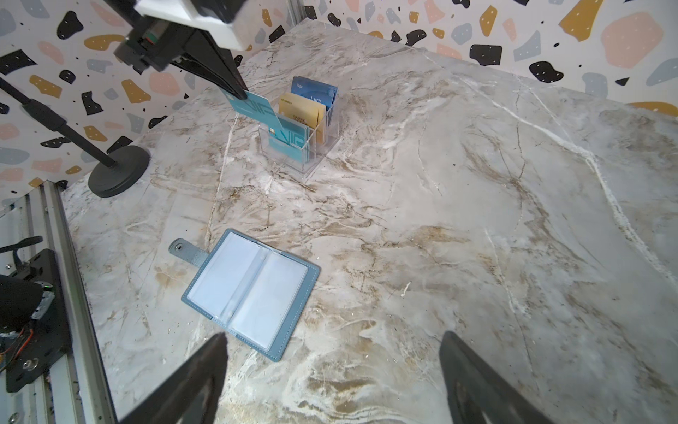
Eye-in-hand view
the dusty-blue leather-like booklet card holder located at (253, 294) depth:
285 millimeters
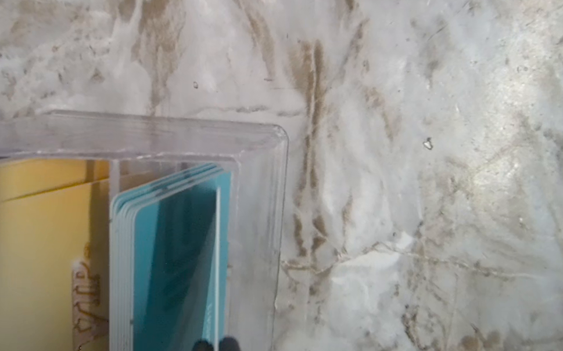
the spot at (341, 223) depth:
163 millimeters
